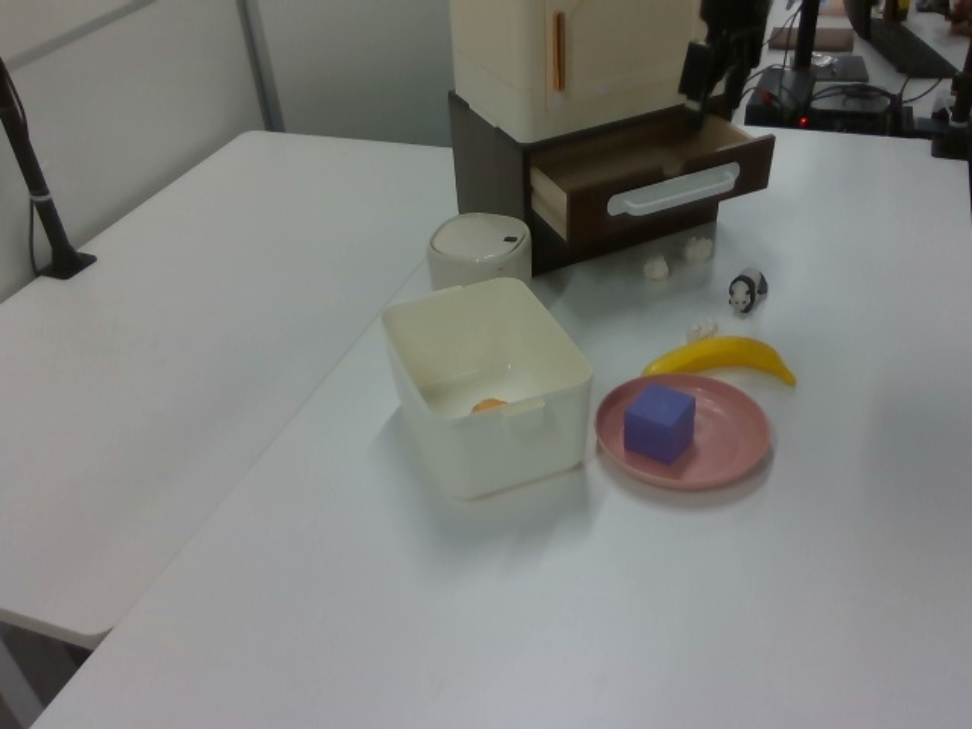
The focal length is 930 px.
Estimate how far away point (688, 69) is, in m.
1.028
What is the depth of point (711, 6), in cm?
101.6
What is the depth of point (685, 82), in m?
1.040
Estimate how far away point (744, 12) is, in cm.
100.3
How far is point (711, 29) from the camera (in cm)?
102.6
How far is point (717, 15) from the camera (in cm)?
101.4
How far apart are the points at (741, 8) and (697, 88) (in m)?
0.093
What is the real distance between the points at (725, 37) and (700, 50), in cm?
3.8
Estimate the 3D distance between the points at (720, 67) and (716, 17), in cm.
5.5
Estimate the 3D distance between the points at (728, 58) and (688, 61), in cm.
5.1
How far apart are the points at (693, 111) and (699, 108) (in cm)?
0.7
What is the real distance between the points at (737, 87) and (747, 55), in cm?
5.3
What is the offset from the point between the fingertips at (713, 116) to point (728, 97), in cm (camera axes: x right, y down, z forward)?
2.4, -2.9, 2.4
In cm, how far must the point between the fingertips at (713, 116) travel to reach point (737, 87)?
5.0
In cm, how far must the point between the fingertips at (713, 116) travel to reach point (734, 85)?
5.0
